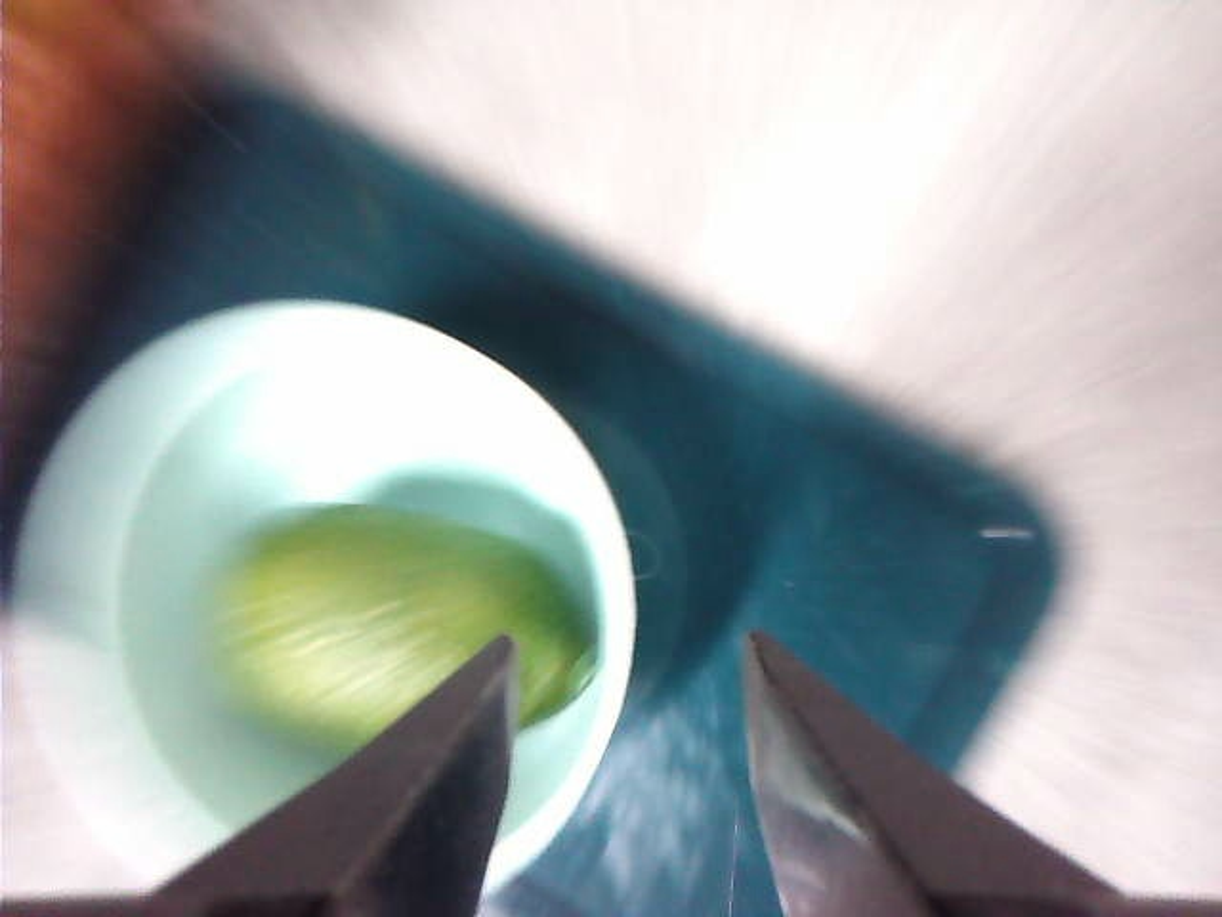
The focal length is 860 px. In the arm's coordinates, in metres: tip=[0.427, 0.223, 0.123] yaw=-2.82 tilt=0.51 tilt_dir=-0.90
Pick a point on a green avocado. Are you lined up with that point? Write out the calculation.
Green avocado: pixel (380, 612)
Where the gripper would land: (698, 612)
Error right in the picture ≈ -0.058 m
Error up in the picture ≈ 0.003 m
Picture right, in the arm's axes = (cos(yaw), sin(yaw)) = (cos(-2.82), sin(-2.82)) = (-0.949, -0.316)
Picture up, in the arm's axes = (-sin(yaw), cos(yaw)) = (0.316, -0.949)
Move = error right × picture right + error up × picture up = -0.058 × (-0.949, -0.316) + 0.003 × (0.316, -0.949) = (0.056, 0.015) m
Target = tip + move = (0.427, 0.223) + (0.056, 0.015) = (0.483, 0.238) m
Length of the move = √(0.056² + 0.015²) = 0.058 m
Lined up (within 0.02 m)? 0.058 ≥ 0.02, so no
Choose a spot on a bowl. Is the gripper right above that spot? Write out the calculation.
Bowl: pixel (115, 575)
Where the gripper would land: (698, 612)
Error right in the picture ≈ -0.119 m
Error up in the picture ≈ 0.009 m
Picture right, in the arm's axes = (cos(yaw), sin(yaw)) = (cos(-2.82), sin(-2.82)) = (-0.949, -0.316)
Picture up, in the arm's axes = (-sin(yaw), cos(yaw)) = (0.316, -0.949)
Move = error right × picture right + error up × picture up = -0.119 × (-0.949, -0.316) + 0.009 × (0.316, -0.949) = (0.116, 0.029) m
Target = tip + move = (0.427, 0.223) + (0.116, 0.029) = (0.543, 0.252) m
Length of the move = √(0.116² + 0.029²) = 0.120 m
Lined up (within 0.02 m)? 0.120 ≥ 0.02, so no
